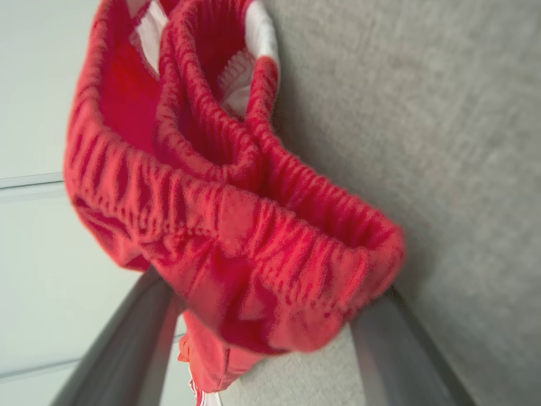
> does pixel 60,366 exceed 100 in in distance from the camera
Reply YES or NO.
NO
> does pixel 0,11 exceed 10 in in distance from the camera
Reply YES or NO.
YES
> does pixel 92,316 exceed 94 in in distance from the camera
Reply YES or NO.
NO
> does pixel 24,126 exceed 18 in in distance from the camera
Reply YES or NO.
YES
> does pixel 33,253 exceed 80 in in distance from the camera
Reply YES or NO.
NO
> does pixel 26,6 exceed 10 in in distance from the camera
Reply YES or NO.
YES
